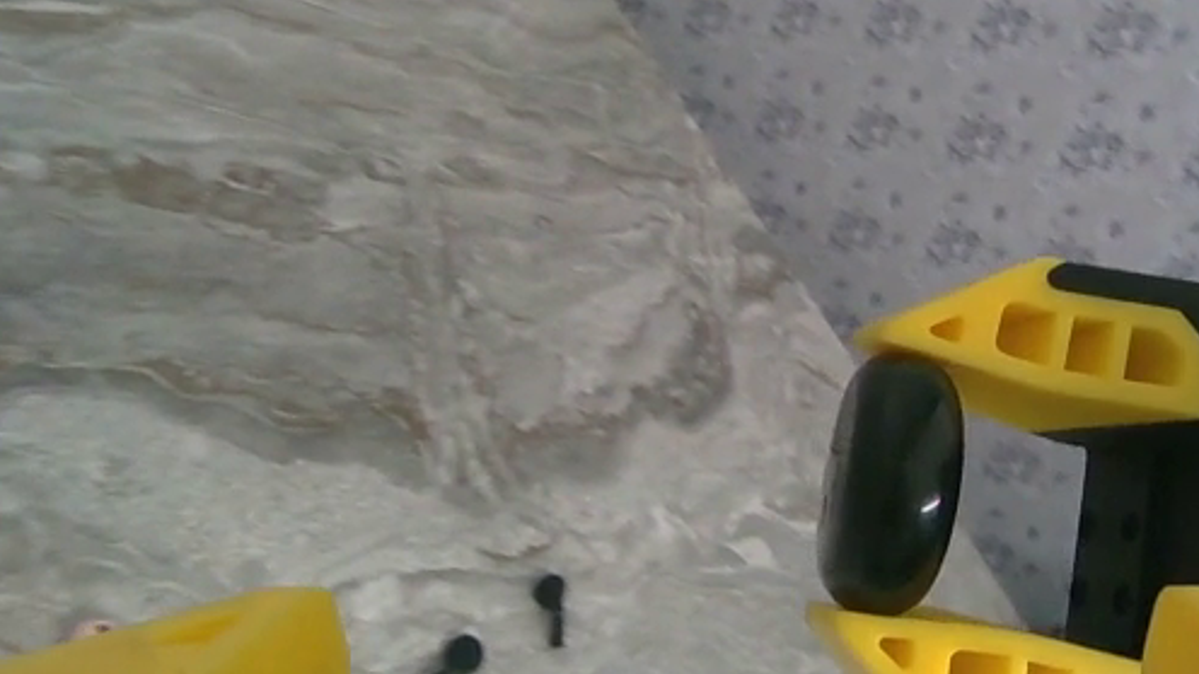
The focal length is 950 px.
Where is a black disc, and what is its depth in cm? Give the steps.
Pixel: (898, 440)
Edges: (872, 613), (911, 357)
Span in pixels = √((911 - 872)² + (613 - 357)²) = 259 px
Physical span ≈ 4.6 cm
Distance from the camera = focal length × physical span / span in pixels = 950 × 4.6 / 259 = 16.9 cm
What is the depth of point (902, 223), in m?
0.786
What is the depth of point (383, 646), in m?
0.375
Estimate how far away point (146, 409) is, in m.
0.361
